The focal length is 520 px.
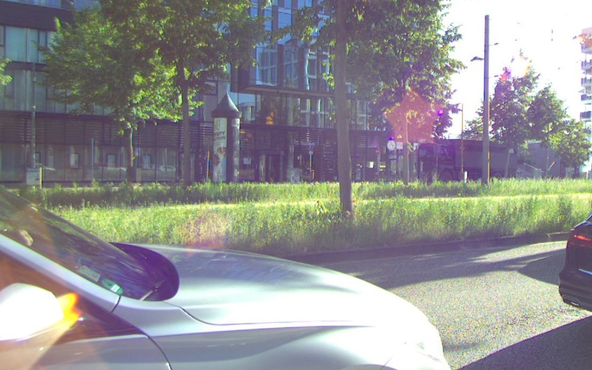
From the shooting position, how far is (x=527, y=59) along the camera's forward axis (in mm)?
42297

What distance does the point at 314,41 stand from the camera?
8.66 meters

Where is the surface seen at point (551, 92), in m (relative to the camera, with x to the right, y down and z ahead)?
(13.88, -4.81, 27.31)

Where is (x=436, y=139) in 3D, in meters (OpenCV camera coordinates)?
(10.77, -3.37, 39.39)

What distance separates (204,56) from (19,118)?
26176mm

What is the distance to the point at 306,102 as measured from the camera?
181 ft

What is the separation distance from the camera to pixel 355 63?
21574mm

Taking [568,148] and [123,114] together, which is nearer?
[123,114]

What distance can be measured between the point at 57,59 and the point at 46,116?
1284 centimetres

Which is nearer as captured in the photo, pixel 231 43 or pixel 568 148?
pixel 231 43

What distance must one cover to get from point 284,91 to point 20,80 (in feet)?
68.8

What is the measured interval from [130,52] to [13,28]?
2684cm

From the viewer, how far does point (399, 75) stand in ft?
73.9

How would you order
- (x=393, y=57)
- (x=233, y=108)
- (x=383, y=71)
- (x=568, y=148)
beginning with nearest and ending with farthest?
(x=383, y=71)
(x=393, y=57)
(x=233, y=108)
(x=568, y=148)

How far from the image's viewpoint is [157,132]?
44060 mm

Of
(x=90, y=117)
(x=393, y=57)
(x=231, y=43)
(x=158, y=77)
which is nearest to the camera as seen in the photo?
(x=231, y=43)

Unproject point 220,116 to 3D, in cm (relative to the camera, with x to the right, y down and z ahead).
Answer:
(-418, -369, 2951)

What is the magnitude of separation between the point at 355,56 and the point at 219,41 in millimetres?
5669

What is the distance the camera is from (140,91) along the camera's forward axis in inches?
1056

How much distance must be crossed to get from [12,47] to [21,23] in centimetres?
181

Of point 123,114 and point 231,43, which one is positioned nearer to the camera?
point 231,43

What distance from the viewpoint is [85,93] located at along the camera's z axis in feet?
91.1

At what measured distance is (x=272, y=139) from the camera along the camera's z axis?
157 feet
